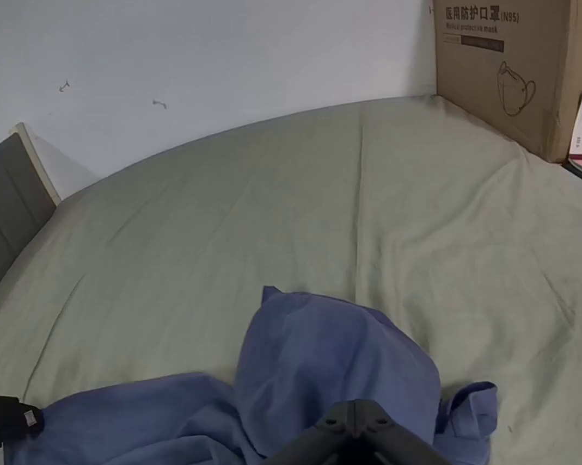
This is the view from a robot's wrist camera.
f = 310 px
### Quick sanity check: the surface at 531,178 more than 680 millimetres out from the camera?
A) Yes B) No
B) No

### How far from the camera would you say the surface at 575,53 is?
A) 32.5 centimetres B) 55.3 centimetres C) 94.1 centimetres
A) 32.5 centimetres

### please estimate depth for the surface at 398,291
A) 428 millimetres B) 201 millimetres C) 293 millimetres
C) 293 millimetres

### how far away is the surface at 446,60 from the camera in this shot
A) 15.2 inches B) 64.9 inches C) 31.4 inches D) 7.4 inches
C) 31.4 inches

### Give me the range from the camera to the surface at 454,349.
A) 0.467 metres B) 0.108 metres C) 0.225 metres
C) 0.225 metres

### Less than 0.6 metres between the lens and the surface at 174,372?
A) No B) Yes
B) Yes

